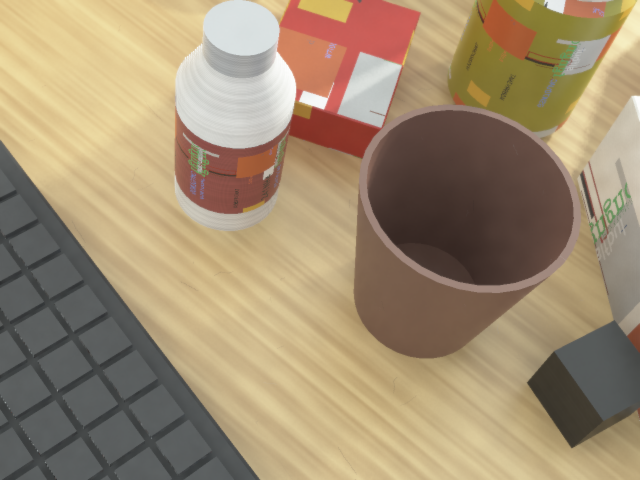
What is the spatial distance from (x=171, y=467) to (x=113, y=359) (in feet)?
0.173

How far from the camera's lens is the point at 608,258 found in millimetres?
441

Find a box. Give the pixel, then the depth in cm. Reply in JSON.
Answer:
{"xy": [344, 67], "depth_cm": 46.0}

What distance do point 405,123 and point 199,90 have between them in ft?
0.280

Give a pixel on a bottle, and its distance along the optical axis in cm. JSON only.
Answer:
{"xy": [232, 118], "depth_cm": 36.4}

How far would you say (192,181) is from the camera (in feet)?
1.331

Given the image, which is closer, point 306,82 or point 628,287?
point 628,287

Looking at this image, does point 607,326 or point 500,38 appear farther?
point 500,38

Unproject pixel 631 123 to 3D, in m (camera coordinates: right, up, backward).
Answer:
(0.147, 0.055, -0.422)

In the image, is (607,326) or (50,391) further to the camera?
(607,326)

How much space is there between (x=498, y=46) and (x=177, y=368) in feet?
0.715

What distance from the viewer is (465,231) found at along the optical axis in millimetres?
423

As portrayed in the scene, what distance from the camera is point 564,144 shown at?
1.612 ft

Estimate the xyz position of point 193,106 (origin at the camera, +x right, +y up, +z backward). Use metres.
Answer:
(-0.052, 0.055, -0.367)

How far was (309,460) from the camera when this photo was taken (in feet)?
1.237

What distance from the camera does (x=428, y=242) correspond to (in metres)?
0.437

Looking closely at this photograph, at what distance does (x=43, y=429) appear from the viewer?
0.351m

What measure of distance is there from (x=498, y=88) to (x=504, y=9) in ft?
0.150

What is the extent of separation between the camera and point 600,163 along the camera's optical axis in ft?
1.484
